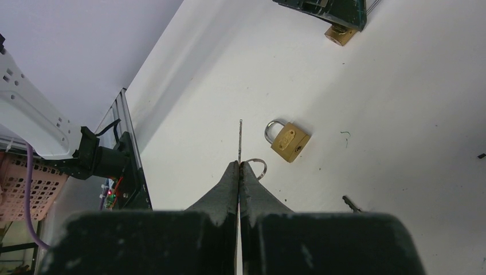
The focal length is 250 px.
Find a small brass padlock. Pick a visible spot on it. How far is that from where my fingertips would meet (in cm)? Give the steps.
Where the fingertips would meet: pixel (239, 166), depth ≈ 15.0 cm
Small brass padlock: pixel (289, 142), depth ≈ 27.3 cm
Forward = object depth − fingertip depth = 27.3 − 15.0 = 12.3 cm
Right of the fingertips ≈ 5.4 cm
Down from the fingertips ≈ -1.2 cm
Distance = √(forward² + right² + down²) = √(12.3² + 5.4² + (-1.2)²) = 13.5 cm
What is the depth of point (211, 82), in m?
0.44
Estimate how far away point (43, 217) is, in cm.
86.3
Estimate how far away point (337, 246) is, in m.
0.03
